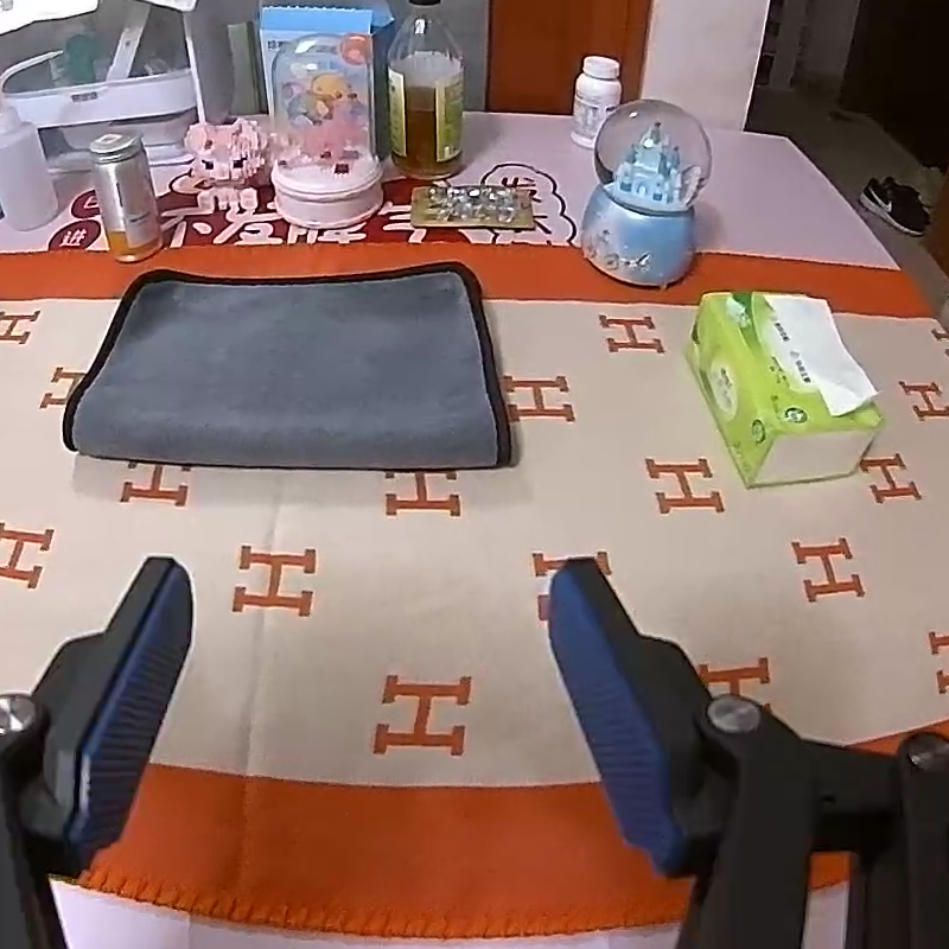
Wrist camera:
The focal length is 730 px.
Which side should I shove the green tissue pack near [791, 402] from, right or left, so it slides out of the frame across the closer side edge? left
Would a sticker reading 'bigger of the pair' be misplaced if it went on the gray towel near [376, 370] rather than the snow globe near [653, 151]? no
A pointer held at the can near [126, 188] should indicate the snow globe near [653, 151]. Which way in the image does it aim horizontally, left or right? right
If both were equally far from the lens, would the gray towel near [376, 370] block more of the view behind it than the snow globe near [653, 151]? yes
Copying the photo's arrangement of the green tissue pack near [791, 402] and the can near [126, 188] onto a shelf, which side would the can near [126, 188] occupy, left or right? left
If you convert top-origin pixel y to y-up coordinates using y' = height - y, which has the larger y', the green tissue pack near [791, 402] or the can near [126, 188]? the can
